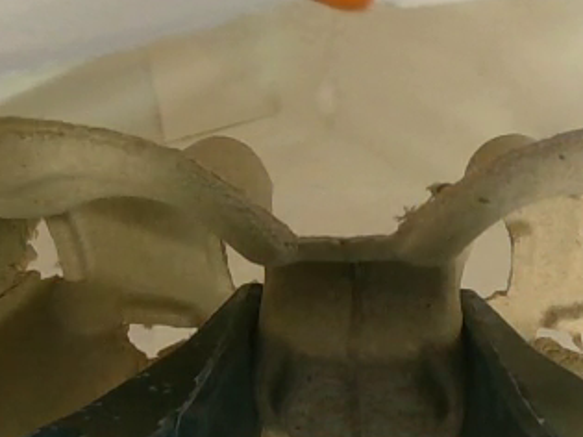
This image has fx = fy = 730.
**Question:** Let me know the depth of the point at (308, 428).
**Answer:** 0.12m.

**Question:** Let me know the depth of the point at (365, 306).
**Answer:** 0.12m.

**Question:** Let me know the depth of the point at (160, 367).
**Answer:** 0.10m.

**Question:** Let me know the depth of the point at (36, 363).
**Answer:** 0.16m.

